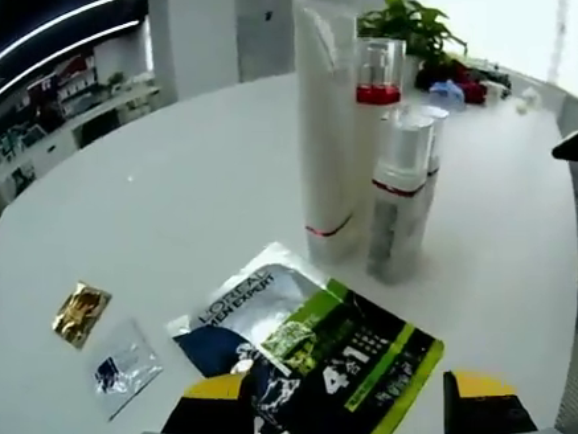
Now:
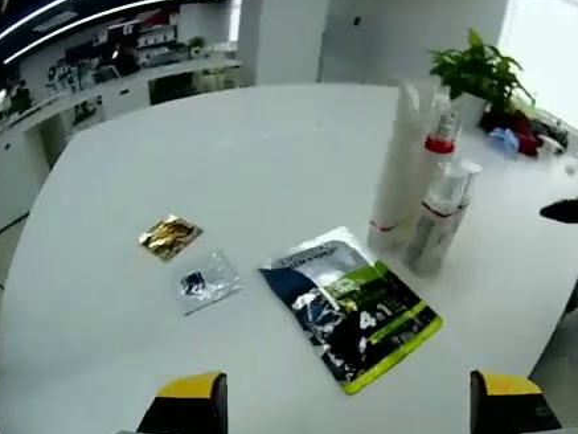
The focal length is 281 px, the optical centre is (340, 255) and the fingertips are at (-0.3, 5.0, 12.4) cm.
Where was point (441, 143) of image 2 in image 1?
[379, 90]
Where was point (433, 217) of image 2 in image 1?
[393, 199]
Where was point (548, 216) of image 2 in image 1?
[561, 157]
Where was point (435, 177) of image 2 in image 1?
[383, 137]
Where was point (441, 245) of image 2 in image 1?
[414, 235]
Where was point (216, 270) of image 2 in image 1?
[130, 350]
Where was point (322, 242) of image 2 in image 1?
[250, 273]
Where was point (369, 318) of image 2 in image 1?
[337, 376]
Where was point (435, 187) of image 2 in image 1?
[387, 152]
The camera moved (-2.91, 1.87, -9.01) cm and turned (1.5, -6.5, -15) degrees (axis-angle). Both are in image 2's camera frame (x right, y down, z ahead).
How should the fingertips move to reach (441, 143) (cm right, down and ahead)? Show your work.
In image 1: (379, 90)
Lens distortion: significant, but it mostly cancels in the depth
Corrected for the turn = (379, 90) rotated by (-1.5, 6.5, 15) degrees = (453, 115)
Disparity in y = 115 - 143 = -28 px
Pixels from centre = 115 - 255 = -140 px
Depth = (focal length × move down - pixels from centre × move ahead) / disparity = (281 × 1.87 - (-140) × (-9.01)) / (-28) = (525.47 - 1261.4) / (-28) = -735.93 / (-28) = 26.3 cm
Right of the camera ≈ 10.4 cm
Down from the camera ≈ -11.6 cm
From the fingertips = (right, down, depth) - fingertips = (10.4, -11.6, 26.3) - (-0.3, 5.0, 12.4) = (10.7, -16.6, 13.9) cm
If I closed now, would that point be between the fingertips? no
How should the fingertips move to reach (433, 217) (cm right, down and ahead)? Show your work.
In image 1: (393, 199)
Lens distortion: too large to triangulate
Depth ≈ 24.6 cm
Right of the camera ≈ 8.5 cm
Down from the camera ≈ -3.5 cm
From the fingertips = (right, down, depth) - fingertips = (8.5, -3.5, 24.6) - (-0.3, 5.0, 12.4) = (8.8, -8.5, 12.2) cm
If I closed now, would that point be between the fingertips? no
